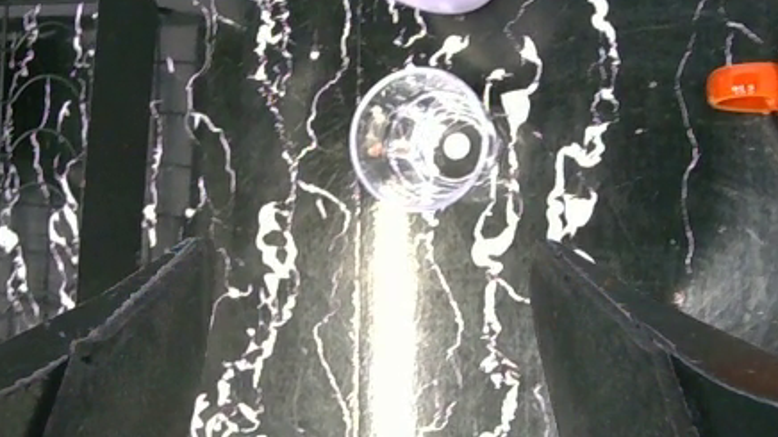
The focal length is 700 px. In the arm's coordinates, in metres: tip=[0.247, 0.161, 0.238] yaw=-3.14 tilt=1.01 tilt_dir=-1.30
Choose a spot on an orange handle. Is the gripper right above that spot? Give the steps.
Orange handle: pixel (750, 88)
Where the gripper would land: (548, 238)
Offset right in the picture ≈ 0.090 m
Offset up in the picture ≈ 0.060 m
Picture right, in the arm's axes = (cos(yaw), sin(yaw)) = (cos(-3.14), sin(-3.14)) = (-1.000, -0.002)
Picture up, in the arm's axes = (-sin(yaw), cos(yaw)) = (0.002, -1.000)
Move = offset right · picture right + offset up · picture up = 0.090 · (-1.000, -0.002) + 0.060 · (0.002, -1.000) = (-0.090, -0.060) m
New position = tip + move = (0.247, 0.161) + (-0.090, -0.060) = (0.157, 0.101) m
Length of the move = √((-0.090)² + (-0.060)²) = 0.108 m
Lined up (within 0.02 m)? 0.108 ≥ 0.02, so no
